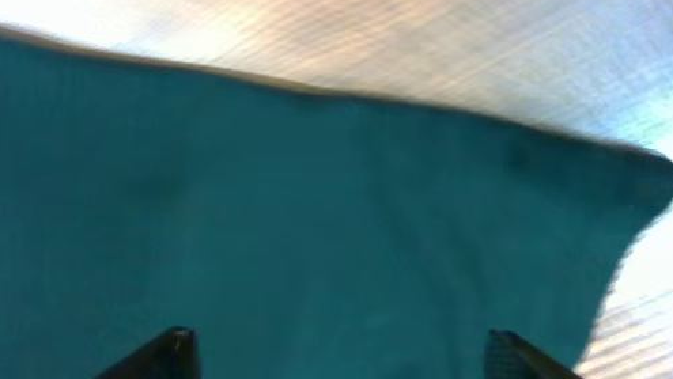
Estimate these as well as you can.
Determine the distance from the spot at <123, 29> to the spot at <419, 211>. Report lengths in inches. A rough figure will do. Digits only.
6

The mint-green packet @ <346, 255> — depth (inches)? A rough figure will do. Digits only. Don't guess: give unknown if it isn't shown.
unknown

